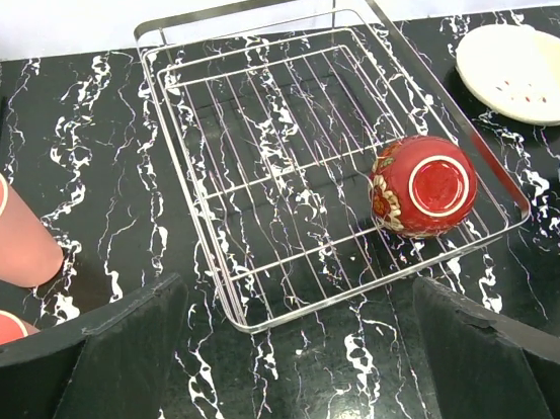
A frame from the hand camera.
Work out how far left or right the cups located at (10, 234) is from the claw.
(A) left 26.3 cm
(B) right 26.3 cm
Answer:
(A) left 26.3 cm
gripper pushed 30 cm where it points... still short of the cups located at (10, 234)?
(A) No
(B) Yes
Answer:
(A) No
